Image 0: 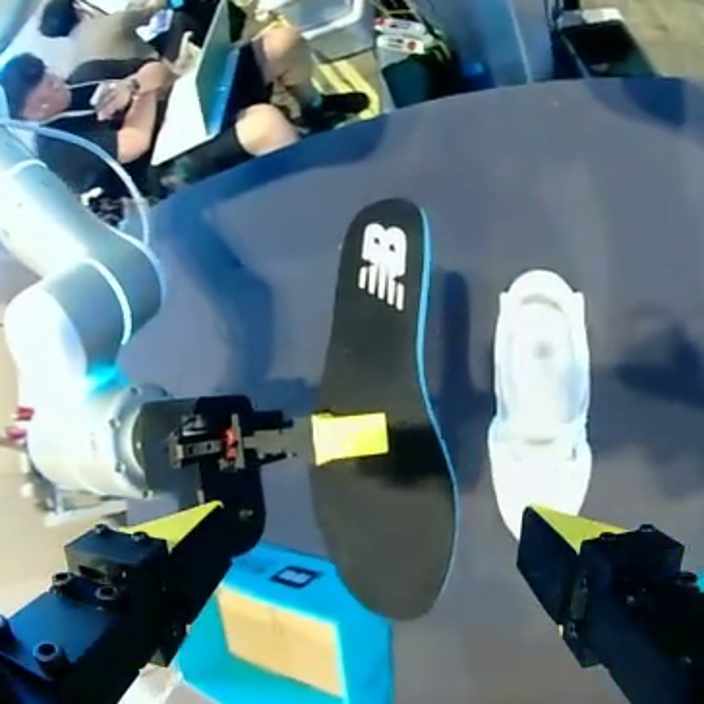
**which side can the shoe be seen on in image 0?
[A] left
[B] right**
B

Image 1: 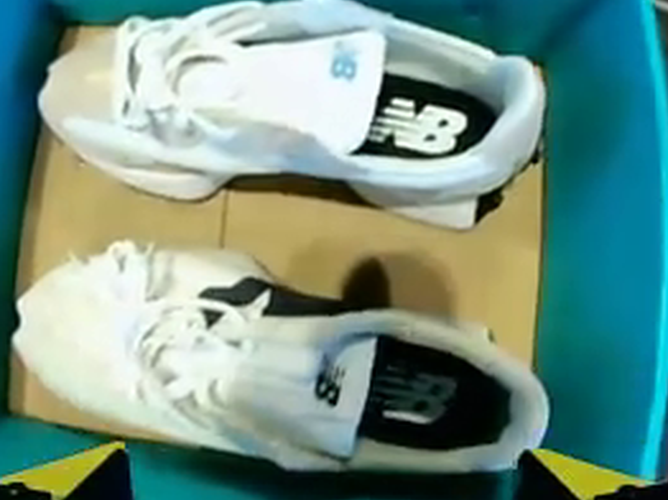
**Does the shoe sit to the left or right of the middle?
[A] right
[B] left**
B

